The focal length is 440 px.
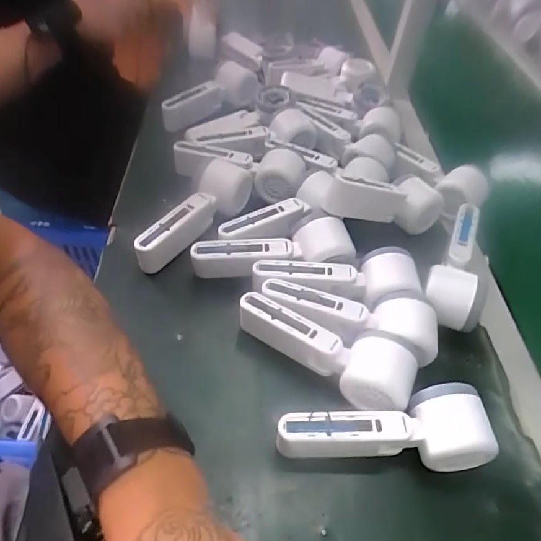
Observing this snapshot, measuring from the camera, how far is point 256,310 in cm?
39.5

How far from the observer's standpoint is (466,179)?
1.720ft

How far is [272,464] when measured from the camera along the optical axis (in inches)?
13.82

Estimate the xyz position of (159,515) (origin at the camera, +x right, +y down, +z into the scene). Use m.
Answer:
(-0.056, 0.124, 0.218)

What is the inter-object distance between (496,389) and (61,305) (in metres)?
0.372

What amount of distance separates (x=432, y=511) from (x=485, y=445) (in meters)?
0.066

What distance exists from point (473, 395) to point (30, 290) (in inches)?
13.26

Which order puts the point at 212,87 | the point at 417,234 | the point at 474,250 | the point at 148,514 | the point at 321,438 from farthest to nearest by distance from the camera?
the point at 212,87 → the point at 417,234 → the point at 474,250 → the point at 321,438 → the point at 148,514

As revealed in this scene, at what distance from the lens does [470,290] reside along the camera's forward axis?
1.352 feet

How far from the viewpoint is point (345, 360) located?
0.372m

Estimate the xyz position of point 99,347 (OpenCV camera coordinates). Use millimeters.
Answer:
(-111, 51, 284)

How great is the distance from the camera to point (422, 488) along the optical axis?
0.338 m

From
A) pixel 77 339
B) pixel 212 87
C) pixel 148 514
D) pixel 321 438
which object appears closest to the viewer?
pixel 148 514

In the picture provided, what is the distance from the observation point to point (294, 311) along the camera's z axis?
0.398 m

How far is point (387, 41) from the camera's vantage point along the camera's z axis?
0.867 m

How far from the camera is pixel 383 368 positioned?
1.161 ft

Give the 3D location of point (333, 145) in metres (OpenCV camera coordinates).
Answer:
(0.082, -0.163, 0.571)

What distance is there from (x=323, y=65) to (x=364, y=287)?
0.379m

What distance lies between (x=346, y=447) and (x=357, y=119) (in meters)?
0.446

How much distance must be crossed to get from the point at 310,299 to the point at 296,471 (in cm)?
14.8

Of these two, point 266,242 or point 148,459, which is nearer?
point 148,459

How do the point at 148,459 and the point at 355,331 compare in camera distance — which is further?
the point at 355,331

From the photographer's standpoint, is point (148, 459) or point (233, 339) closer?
point (148, 459)
